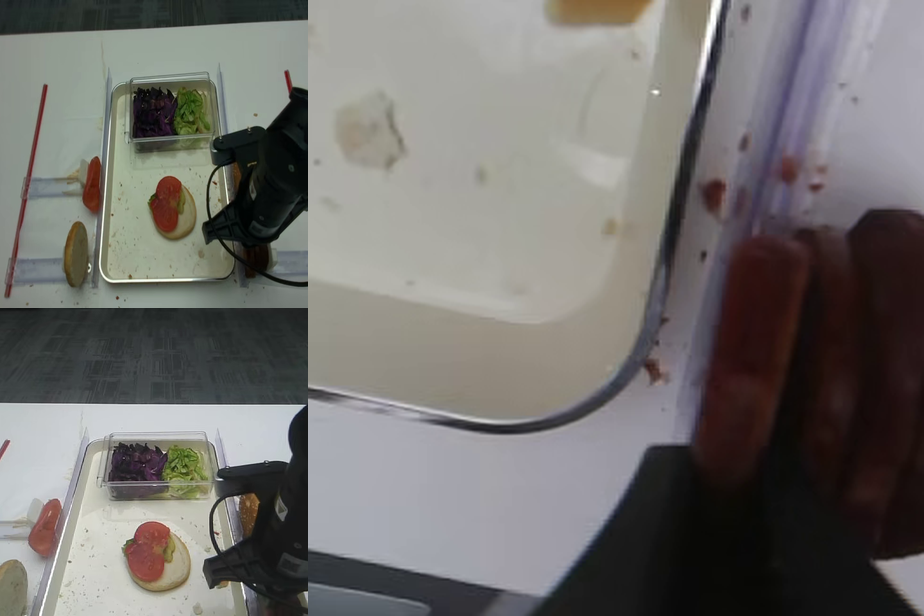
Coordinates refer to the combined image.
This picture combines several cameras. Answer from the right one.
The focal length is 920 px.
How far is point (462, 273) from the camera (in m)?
0.182
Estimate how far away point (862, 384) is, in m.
0.124
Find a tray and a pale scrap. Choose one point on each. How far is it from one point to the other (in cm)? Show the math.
Tray: pixel (401, 237), depth ≈ 18.0 cm
Pale scrap: pixel (369, 133), depth ≈ 17.1 cm
Difference in the image plane ≈ 1.9 cm
Depth difference = 18.0 - 17.1 = 0.9 cm
Total distance = √(difference in the image plane² + depth difference²) = √(1.9² + 0.9²) = 2.1 cm
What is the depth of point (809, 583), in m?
0.085
